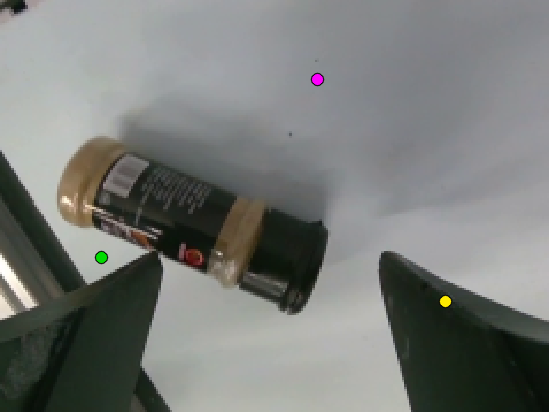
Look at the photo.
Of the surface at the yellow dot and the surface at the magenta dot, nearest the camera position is the surface at the yellow dot.
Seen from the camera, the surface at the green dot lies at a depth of 20.7 centimetres.
